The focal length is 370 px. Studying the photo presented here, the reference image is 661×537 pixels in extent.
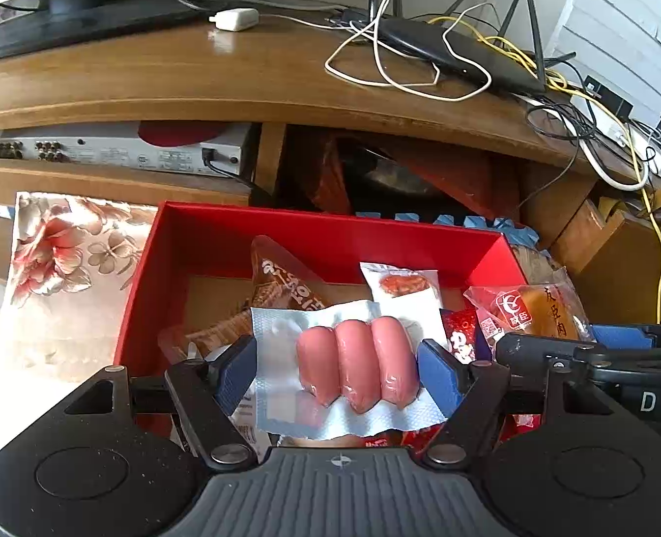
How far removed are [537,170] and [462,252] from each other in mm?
316

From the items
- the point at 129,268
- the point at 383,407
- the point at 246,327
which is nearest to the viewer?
the point at 383,407

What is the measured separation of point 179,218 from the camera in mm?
249

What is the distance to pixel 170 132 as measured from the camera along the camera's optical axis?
0.305 m

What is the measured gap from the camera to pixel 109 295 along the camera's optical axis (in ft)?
0.848

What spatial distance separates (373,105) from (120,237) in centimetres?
25.0

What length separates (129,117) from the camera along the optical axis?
230 millimetres

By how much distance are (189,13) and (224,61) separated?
17.7 centimetres

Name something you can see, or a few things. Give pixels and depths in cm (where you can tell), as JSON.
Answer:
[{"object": "router", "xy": [485, 64]}, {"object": "wooden TV desk", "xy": [193, 76], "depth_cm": 25.8}, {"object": "red box", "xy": [321, 228], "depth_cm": 27.2}]

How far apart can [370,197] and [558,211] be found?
11.43 inches

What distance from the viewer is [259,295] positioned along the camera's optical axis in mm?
246

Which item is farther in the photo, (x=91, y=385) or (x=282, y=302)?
(x=282, y=302)

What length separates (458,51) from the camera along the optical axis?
0.374 m

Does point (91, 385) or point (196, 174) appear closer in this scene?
point (91, 385)

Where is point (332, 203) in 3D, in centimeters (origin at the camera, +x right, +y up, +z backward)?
(0.2, 6.8, -37.9)

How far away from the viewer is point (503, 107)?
35.0 cm

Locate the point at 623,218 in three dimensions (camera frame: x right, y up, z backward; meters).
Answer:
(0.346, 0.057, -0.329)

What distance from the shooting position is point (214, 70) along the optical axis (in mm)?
273
